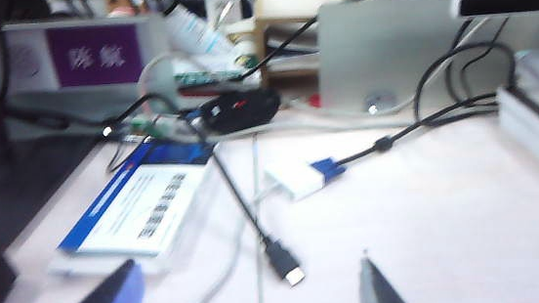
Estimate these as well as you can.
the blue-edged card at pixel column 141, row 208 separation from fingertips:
0.35 meters
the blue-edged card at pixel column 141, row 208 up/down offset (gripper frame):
down by 0.21 meters
